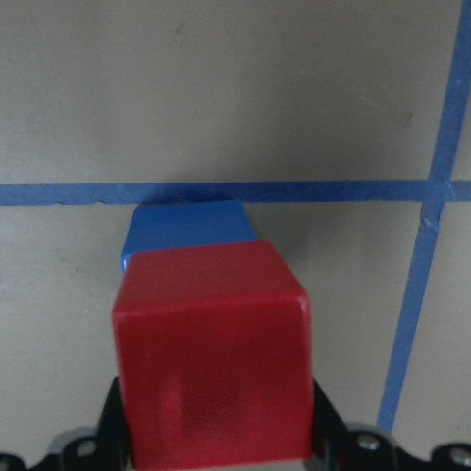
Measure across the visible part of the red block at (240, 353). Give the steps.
Physical span ≈ 5.1 cm
Edge pixels: (118, 364), (310, 347)
Span in pixels = √((310 - 118)² + (364 - 347)²) = 193 px
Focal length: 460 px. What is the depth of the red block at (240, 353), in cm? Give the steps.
Distance = focal length · physical span / span in pixels = 460 · 5.1 / 193 = 12.2 cm
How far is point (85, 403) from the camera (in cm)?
25.1
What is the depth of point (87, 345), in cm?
23.6
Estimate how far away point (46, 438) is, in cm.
26.1
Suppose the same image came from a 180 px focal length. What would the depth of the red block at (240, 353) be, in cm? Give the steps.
Distance = focal length · physical span / span in pixels = 180 · 5.1 / 193 = 4.8 cm
